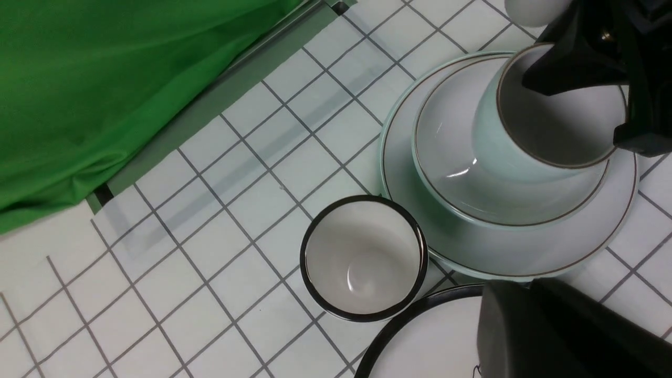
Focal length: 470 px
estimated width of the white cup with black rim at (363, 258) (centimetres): 8
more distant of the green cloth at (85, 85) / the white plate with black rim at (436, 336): green cloth
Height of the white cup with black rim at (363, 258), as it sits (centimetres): 8
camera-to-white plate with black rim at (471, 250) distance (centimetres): 33
